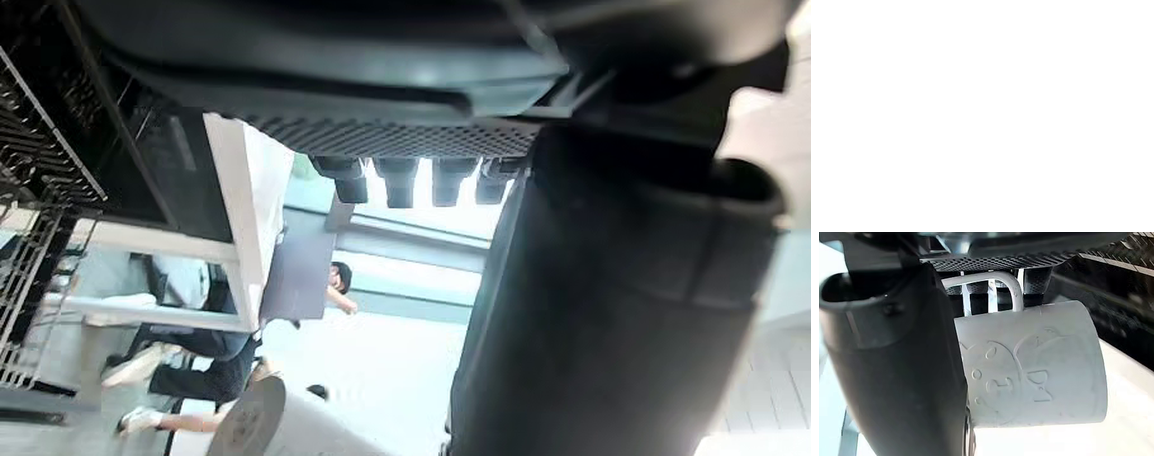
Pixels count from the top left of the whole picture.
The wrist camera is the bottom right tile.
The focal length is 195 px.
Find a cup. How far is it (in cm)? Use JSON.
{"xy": [1033, 369], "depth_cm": 9.2}
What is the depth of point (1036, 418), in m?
0.093
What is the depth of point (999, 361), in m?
0.094
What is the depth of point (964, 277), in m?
0.106
